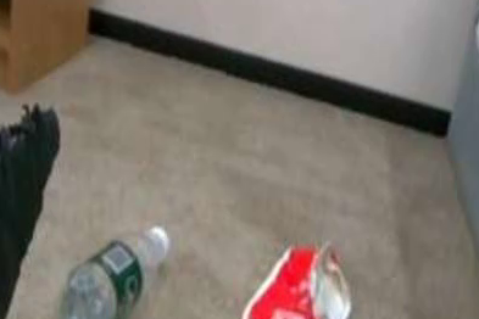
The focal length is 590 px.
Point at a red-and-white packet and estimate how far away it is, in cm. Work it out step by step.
Pixel: (301, 294)
Edges: (261, 285), (350, 300)
Span in pixels = √((350 − 261)² + (300 − 285)²) = 90 px
Physical span ≈ 11.4 cm
Depth = focal length × physical span ÷ span in pixels = 590 × 11.4 ÷ 90 = 74.7 cm
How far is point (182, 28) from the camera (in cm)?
136.6
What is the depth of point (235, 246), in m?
0.800
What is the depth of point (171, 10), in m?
1.361
